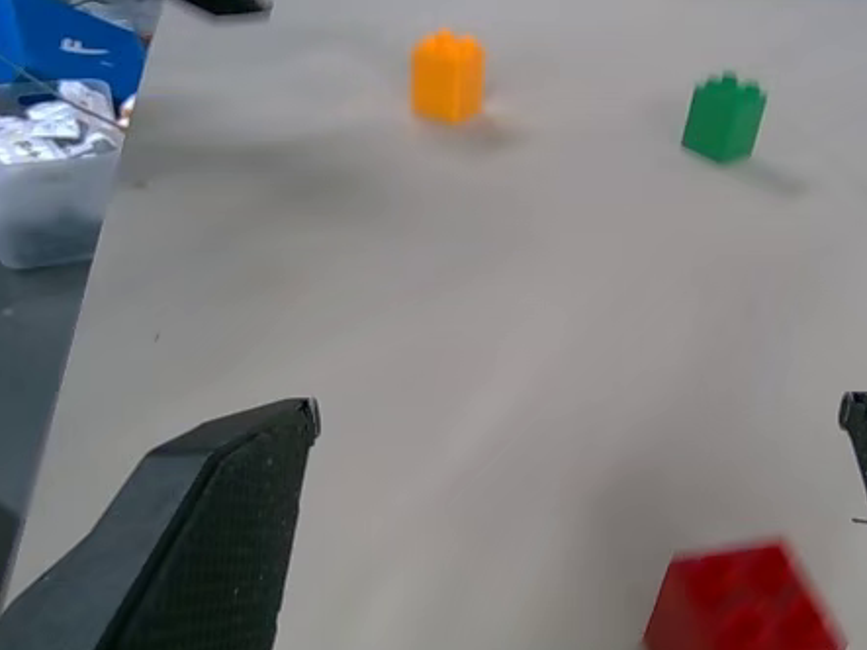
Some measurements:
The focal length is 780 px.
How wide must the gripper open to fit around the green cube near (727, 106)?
4.1 cm.
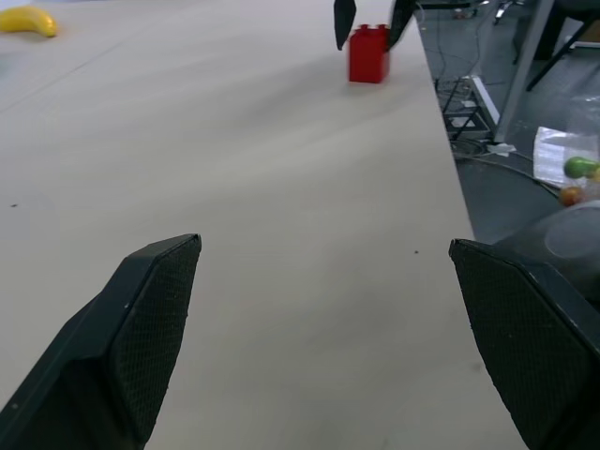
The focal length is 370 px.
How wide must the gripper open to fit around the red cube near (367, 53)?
3.5 cm.
